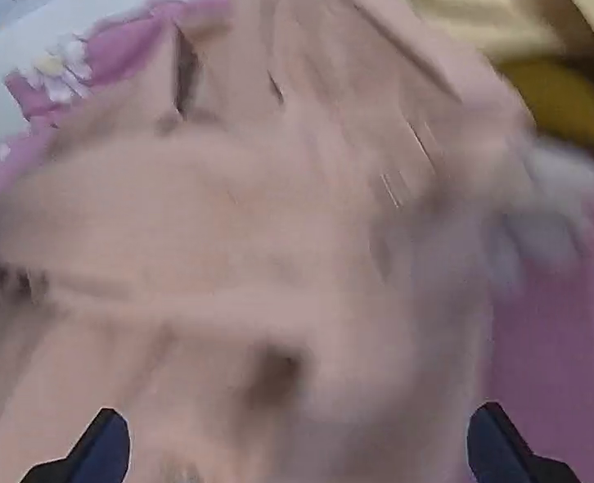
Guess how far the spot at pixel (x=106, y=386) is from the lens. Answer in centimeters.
Around 20.1 centimeters.

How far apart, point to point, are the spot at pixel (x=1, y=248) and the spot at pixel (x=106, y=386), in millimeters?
Approximately 128 millimeters.

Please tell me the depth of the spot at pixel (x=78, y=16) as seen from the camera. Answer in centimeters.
Looks like 55.8 centimeters.

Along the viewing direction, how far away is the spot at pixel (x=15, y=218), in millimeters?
Close to 264 millimeters.

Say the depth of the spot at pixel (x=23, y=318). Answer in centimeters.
Looks like 26.2 centimeters.

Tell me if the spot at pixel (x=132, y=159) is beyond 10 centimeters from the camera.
Yep

